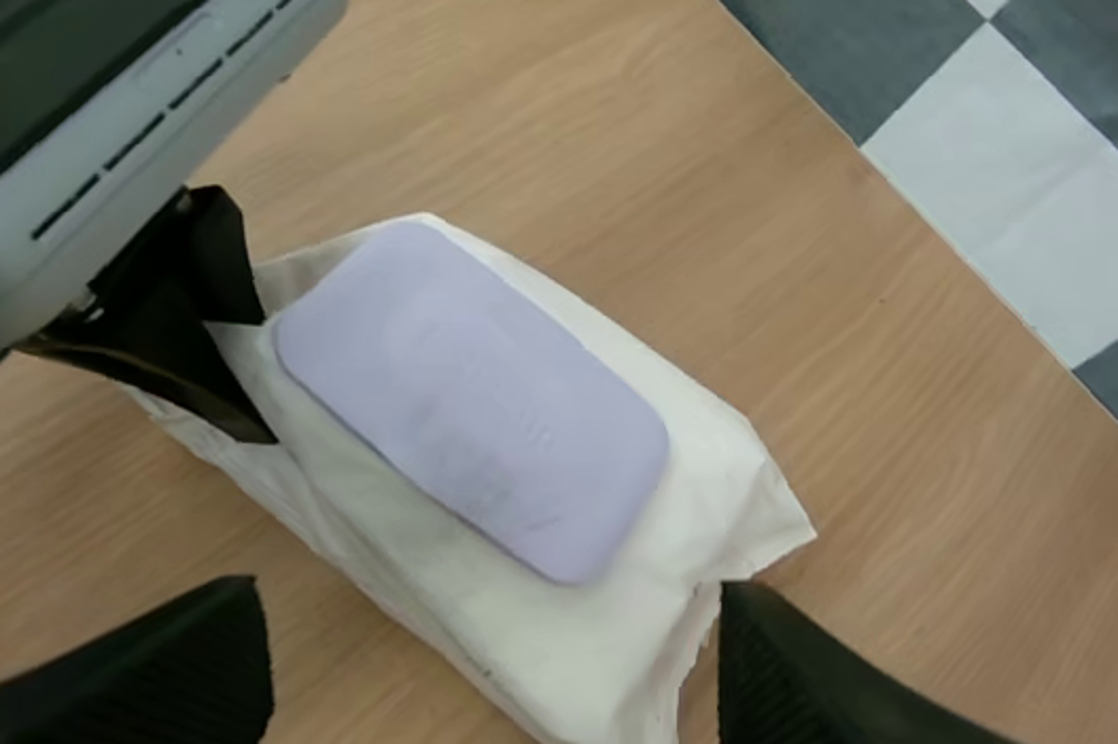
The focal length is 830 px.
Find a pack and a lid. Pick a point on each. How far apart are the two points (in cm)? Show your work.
Pack: at (542, 615), depth ≈ 23.1 cm
Lid: at (472, 401), depth ≈ 23.7 cm
Gap in the image plane ≈ 6.3 cm
Depth gap = 23.7 - 23.1 = 0.6 cm
Total distance = √(gap in the image plane² + depth gap²) = √(6.3² + 0.6²) = 6.3 cm
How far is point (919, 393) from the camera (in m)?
0.384
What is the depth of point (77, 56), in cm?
13.6
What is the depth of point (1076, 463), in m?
0.395
